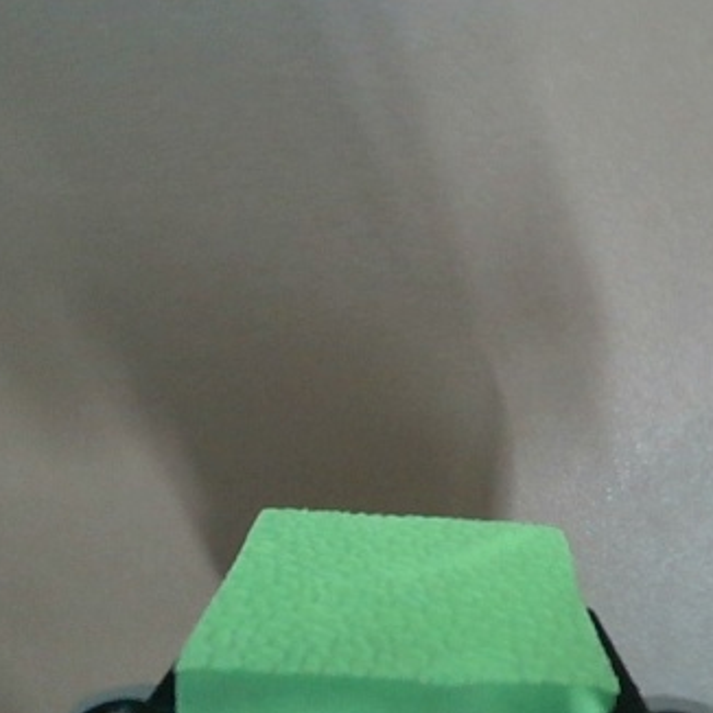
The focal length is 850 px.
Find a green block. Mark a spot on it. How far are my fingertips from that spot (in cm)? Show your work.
Where the fingertips would meet: pixel (408, 673), depth: about 16.4 cm
Green block: pixel (399, 681), depth: about 11.3 cm
Ahead = object depth - fingertip depth = 11.3 - 16.4 = -5.1 cm
Right of the fingertips: about 0.2 cm
Down from the fingertips: about -1.8 cm
Straight-line distance = sqrt(ahead^2 + right^2 + down^2) = sqrt((-5.1)^2 + 0.2^2 + (-1.8)^2) = 5.4 cm
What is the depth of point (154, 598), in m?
0.208
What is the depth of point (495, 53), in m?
0.180
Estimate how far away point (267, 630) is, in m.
0.122
